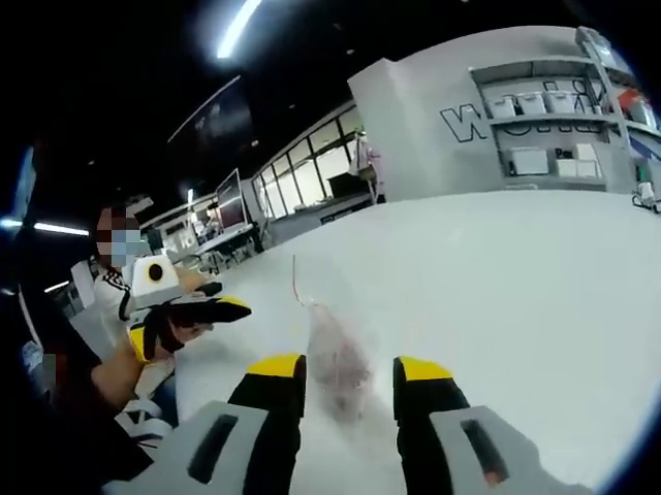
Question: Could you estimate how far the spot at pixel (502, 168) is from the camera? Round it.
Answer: 1.7 meters

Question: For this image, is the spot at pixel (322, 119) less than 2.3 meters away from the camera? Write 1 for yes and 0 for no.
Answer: 0

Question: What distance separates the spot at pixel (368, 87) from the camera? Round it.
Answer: 2.2 meters

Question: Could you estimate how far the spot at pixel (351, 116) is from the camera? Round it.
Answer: 3.3 meters

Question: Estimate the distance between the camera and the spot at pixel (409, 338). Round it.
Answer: 0.2 meters

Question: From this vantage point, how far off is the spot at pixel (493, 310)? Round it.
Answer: 0.2 meters

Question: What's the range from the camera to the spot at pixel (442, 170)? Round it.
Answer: 2.2 meters

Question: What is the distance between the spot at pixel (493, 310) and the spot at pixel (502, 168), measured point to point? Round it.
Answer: 2.4 meters

